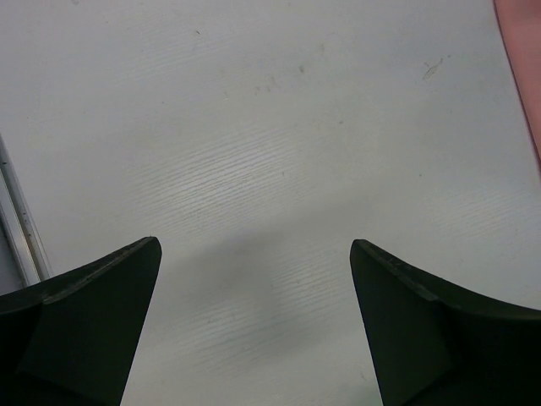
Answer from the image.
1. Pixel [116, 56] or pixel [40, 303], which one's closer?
pixel [40, 303]
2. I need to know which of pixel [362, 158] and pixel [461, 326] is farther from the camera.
pixel [362, 158]
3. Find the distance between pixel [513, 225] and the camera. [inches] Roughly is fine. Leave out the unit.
13
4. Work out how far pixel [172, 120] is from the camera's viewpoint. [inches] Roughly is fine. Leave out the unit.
12
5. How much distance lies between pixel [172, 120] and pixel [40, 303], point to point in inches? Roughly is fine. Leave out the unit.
10
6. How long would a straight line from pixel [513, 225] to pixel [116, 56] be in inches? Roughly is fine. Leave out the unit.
16
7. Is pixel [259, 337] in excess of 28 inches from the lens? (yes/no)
no
